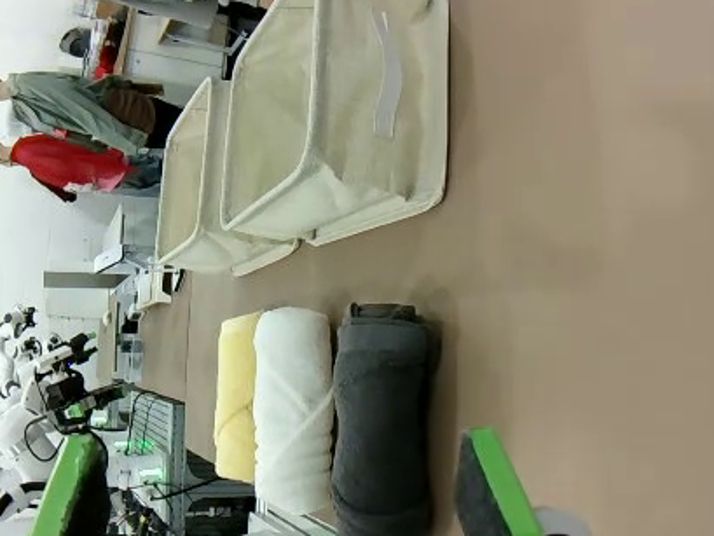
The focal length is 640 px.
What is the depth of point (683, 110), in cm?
30.8
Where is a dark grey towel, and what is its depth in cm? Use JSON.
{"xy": [379, 481], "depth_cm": 47.0}
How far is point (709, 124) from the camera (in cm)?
29.0
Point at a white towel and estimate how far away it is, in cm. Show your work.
Location: (294, 400)
Edge pixels: (294, 308), (294, 512)
Span in pixels = 512 − 308 = 204 px
Actual span ≈ 21.3 cm
Distance from the camera = focal length × actual span / span in pixels = 640 × 21.3 / 204 = 66.8 cm
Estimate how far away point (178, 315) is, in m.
2.338
